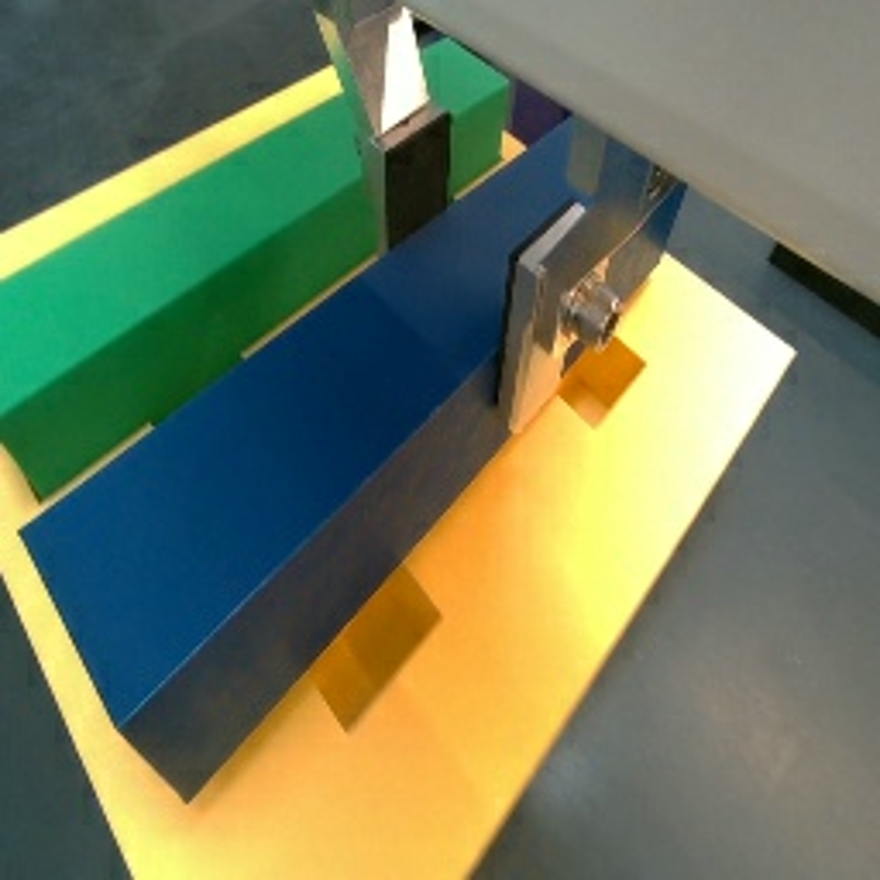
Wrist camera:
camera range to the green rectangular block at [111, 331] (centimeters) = 15
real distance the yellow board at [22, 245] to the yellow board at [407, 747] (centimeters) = 19
